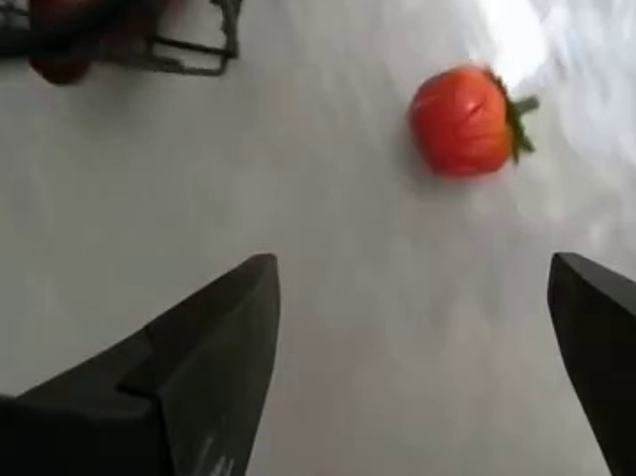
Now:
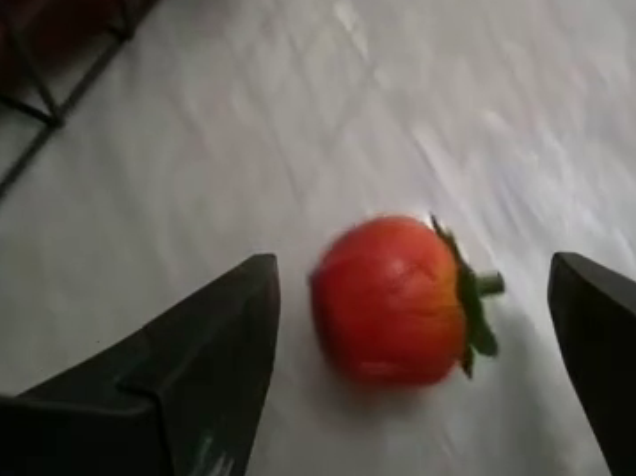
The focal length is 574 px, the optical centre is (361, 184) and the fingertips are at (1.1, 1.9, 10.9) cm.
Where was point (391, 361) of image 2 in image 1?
[460, 165]
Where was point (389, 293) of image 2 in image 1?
[459, 126]
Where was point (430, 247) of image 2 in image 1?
[488, 91]
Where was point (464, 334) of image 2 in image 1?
[510, 144]
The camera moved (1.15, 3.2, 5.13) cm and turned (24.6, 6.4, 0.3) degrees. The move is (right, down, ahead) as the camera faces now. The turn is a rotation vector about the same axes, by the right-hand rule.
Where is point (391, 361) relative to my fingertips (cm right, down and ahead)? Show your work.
Match in image 1: (460, 165)
Lens distortion: small
Corrected for the turn = (460, 165) rotated by (-24.6, -6.4, -0.3) degrees = (400, 422)
Disparity in y = 422 - 361 = 61 px
Pixels from centre = 422 - 184 = 238 px
Depth = (focal length * move down - pixels from centre * move ahead) / disparity = (574 * 3.2 - 238 * 5.13) / 61 = (1836.8 - 1220.94) / 61 = 615.86 / 61 = 10.1 cm
Right of the camera = (x - centre x) * depth / focal length = (391 - 361) * 10.1 / 574 = 0.5 cm
Down from the camera = (y - centre y) * depth / focal length = (361 - 184) * 10.1 / 574 = 3.1 cm
From the fingertips = (right, down, depth) - fingertips = (0.5, 3.1, 10.1) - (1.1, 1.9, 10.9) = (-0.6, 1.2, -0.8) cm
Between the fingers? yes
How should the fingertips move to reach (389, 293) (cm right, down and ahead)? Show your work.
Match in image 1: (459, 126)
Lens distortion: small
Corrected for the turn = (459, 126) rotated by (-24.6, -6.4, -0.3) degrees = (397, 379)
Disparity in y = 379 - 293 = 86 px
Pixels from centre = 379 - 184 = 195 px
Depth = (focal length * move down - pixels from centre * move ahead) / disparity = (574 * 3.2 - 195 * 5.13) / 86 = (1836.8 - 1000.35) / 86 = 836.45 / 86 = 9.7 cm
Right of the camera = (x - centre x) * depth / focal length = (389 - 361) * 9.7 / 574 = 0.5 cm
Down from the camera = (y - centre y) * depth / focal length = (293 - 184) * 9.7 / 574 = 1.8 cm
From the fingertips = (right, down, depth) - fingertips = (0.5, 1.8, 9.7) - (1.1, 1.9, 10.9) = (-0.6, -0.1, -1.2) cm
Between the fingers? yes
